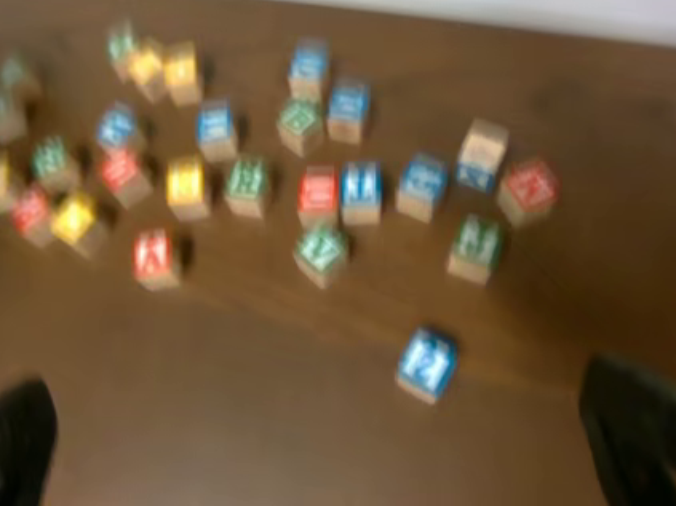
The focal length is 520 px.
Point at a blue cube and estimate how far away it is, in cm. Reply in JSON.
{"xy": [425, 363], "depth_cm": 34.7}
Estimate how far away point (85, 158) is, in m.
0.509
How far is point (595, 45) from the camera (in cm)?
48.7
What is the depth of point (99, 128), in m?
0.524
